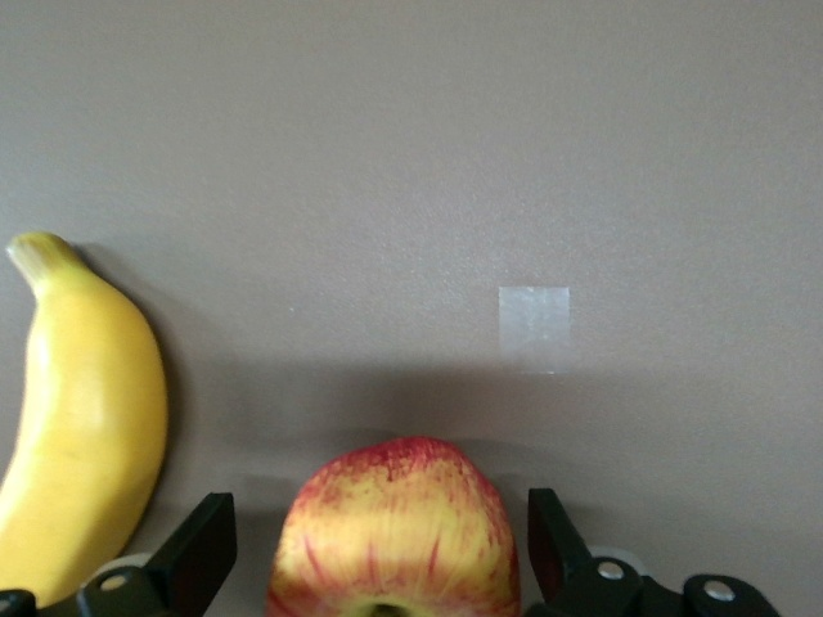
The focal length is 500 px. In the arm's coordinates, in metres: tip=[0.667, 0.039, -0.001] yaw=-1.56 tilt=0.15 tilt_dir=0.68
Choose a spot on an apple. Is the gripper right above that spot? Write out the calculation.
Apple: pixel (397, 540)
Going straight down, the gripper lands at: (384, 502)
Error right in the image ≈ 0.011 m
Error up in the image ≈ 0.008 m (measured parallel to the ground, though from here the point appears below the landing spot)
Image right, in the arm's axes = (cos(yaw), sin(yaw)) = (cos(-1.56), sin(-1.56)) = (0.011, -1.000)
Image up, in the arm's axes = (-sin(yaw), cos(yaw)) = (1.000, 0.011)
Move = error right × image right + error up × image up = 0.011 × (0.011, -1.000) + 0.008 × (1.000, 0.011) = (0.008, -0.011) m
New position = tip + move = (0.667, 0.039) + (0.008, -0.011) = (0.675, 0.028) m
Distance to move = √(0.008² + (-0.011)²) = 0.014 m
Lined up (within 0.02 m)? 0.014 < 0.02, so yes
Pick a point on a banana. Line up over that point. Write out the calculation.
Banana: pixel (84, 423)
Going straight down, the gripper lands at: (384, 502)
Error right in the image ≈ -0.089 m
Error up in the image ≈ 0.030 m
Image right, in the arm's axes = (cos(yaw), sin(yaw)) = (cos(-1.56), sin(-1.56)) = (0.011, -1.000)
Image up, in the arm's axes = (-sin(yaw), cos(yaw)) = (1.000, 0.011)
Move = error right × image right + error up × image up = -0.089 × (0.011, -1.000) + 0.030 × (1.000, 0.011) = (0.029, 0.089) m
New position = tip + move = (0.667, 0.039) + (0.029, 0.089) = (0.696, 0.128) m
Distance to move = √(0.029² + 0.089²) = 0.094 m
Lined up already (within 0.02 m)? 0.094 ≥ 0.02, so no
